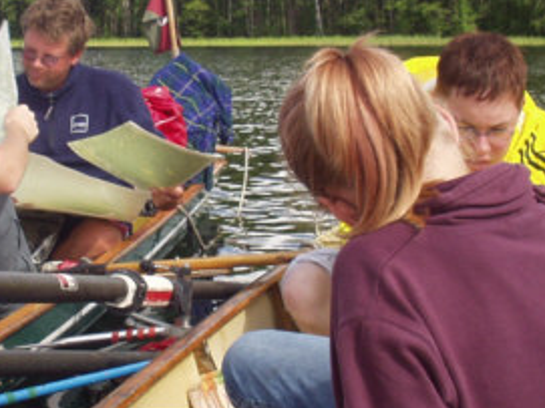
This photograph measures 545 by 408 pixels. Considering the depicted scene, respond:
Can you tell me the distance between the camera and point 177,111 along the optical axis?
9.25 meters

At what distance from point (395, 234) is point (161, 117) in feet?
24.5

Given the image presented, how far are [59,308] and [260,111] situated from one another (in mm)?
19824

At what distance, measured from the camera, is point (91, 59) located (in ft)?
156

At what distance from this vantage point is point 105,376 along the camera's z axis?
172 inches

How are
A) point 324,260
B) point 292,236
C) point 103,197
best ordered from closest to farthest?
point 324,260, point 103,197, point 292,236

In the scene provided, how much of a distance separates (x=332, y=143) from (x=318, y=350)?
130cm

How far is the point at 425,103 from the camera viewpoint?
6.12 feet

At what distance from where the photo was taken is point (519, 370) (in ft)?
5.94

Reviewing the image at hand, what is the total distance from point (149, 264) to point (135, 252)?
187cm

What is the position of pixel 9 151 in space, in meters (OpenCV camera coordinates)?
(-1.22, -0.24, 4.43)

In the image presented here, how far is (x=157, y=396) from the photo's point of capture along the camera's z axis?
387 centimetres

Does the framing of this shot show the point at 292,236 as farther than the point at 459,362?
Yes

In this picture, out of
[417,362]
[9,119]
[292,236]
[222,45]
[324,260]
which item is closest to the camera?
[417,362]

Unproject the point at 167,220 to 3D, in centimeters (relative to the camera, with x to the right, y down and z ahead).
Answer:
(-87, 13, 813)

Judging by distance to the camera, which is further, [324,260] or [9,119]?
[9,119]

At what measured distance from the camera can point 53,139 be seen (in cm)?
719

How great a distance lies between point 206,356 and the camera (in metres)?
4.33

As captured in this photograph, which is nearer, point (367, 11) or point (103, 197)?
point (103, 197)

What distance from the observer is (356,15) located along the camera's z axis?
68087 millimetres

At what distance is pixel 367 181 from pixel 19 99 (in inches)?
236

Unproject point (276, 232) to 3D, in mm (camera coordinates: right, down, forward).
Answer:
(43, 353, 12336)

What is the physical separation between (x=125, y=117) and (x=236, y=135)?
1363cm
